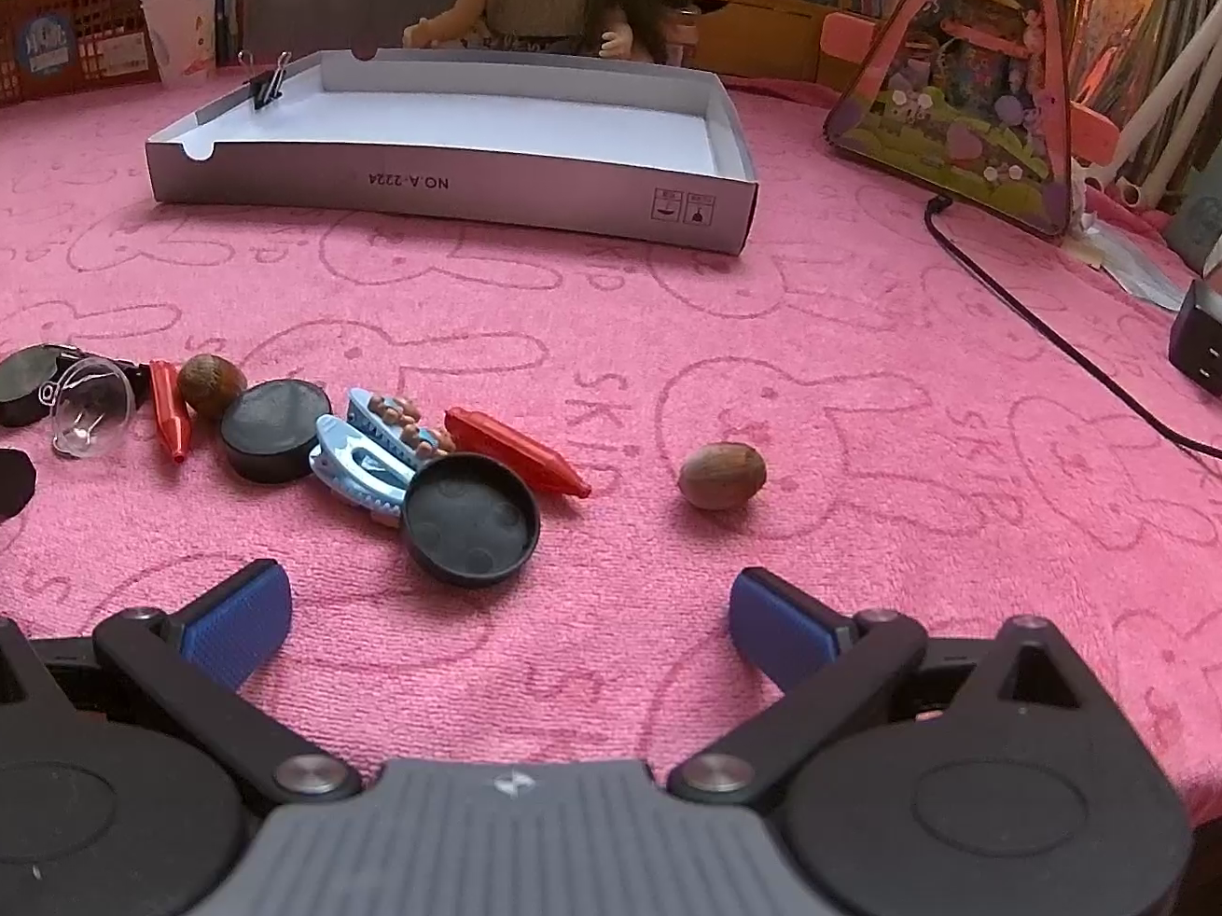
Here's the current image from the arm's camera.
Not the length, the width: how wide is the lone nut seen at (723, 476)? Give it in inches. Just the number.
Answer: 0.9
Check which of the red crayon seen at (516, 450) and the binder clip seen at (269, 81) is farther from the camera.
Answer: binder clip
how far the black puck seen at (275, 431) from the lone nut seen at (723, 476)
Give it in inches. Just the number.
Answer: 4.8
What is the depth value of the blue hair clip seen at (362, 466)? Give it in inches. Just the number.
Answer: 7.1
Quick one: depth of the lone nut seen at (723, 476)? Give it in inches. Just the number.
Answer: 6.8
